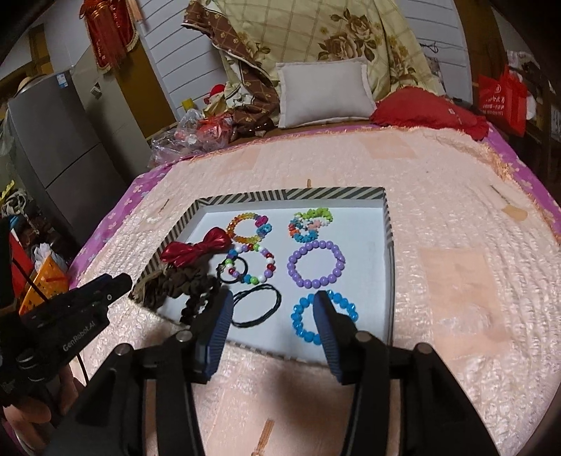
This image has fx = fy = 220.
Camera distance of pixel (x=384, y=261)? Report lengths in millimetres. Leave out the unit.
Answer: 219
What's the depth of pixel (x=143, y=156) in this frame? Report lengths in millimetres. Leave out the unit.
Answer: 1375
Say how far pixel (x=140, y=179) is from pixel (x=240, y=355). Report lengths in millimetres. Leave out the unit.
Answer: 854
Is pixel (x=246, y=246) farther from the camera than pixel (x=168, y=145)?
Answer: no
